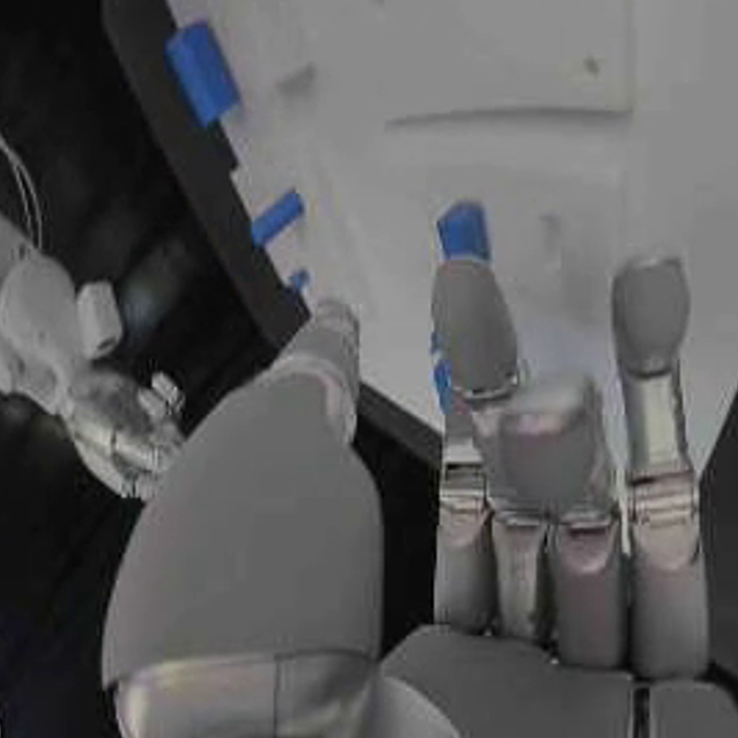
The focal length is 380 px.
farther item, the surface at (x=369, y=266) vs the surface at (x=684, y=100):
surface at (x=369, y=266)
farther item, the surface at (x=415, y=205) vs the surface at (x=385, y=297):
surface at (x=385, y=297)
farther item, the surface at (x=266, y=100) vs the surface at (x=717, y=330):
surface at (x=266, y=100)
